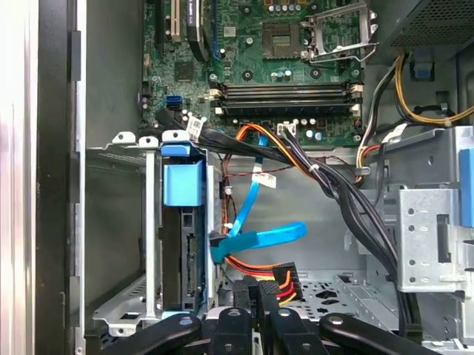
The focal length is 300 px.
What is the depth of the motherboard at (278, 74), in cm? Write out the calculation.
True span ≈ 24.3 cm
Edges: (144, 74), (362, 74)
Apparent span = 362 − 144 = 218 px
Distance = focal length × true span / apparent span = 300 × 24.3 / 218 = 33.4 cm
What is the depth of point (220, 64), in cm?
32.9
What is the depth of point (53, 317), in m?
0.171
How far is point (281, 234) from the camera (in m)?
0.207
